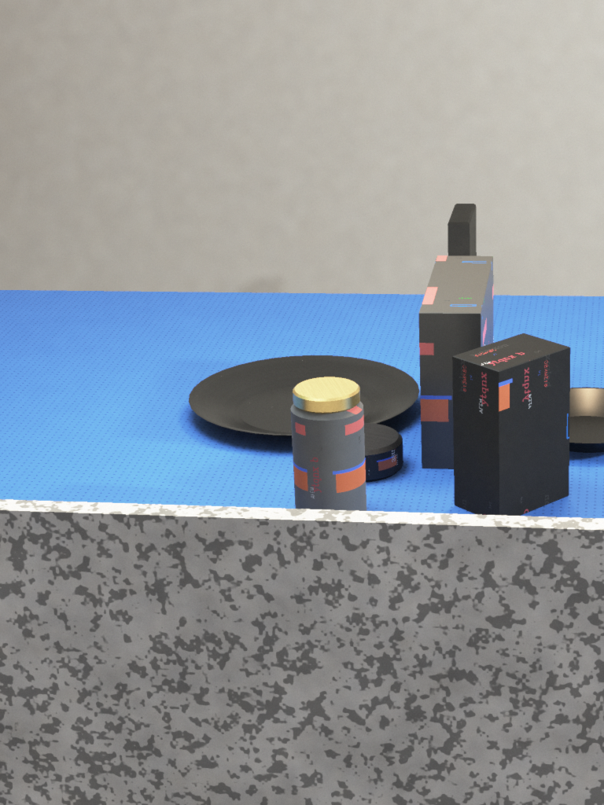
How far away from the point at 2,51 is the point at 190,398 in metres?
2.999

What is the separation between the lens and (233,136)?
15.186 ft

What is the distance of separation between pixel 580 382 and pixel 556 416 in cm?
35.4

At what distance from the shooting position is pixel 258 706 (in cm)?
138.9

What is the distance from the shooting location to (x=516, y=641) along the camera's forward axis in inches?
52.41

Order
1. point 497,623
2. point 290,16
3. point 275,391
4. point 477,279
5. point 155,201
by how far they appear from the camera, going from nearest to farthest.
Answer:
point 497,623
point 477,279
point 275,391
point 290,16
point 155,201

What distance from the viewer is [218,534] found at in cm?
134.3

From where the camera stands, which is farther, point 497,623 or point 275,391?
point 275,391

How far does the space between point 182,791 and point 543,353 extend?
55.5cm

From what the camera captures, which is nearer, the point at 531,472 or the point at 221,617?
the point at 221,617

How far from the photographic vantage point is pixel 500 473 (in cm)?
170.3

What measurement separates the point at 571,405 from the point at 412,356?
27.1 centimetres

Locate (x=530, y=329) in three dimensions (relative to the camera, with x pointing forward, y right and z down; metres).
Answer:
(2.265, 0.287, -0.091)

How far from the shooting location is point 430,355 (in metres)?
1.812

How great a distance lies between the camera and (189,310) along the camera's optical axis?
94.58 inches

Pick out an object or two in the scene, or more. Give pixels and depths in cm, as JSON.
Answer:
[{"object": "jar", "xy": [329, 445], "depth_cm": 168.8}, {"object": "plate", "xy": [274, 380], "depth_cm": 210.1}]

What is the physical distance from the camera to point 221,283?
4.789m

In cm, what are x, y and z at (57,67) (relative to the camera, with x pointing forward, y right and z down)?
(474.4, -64.2, -88.2)
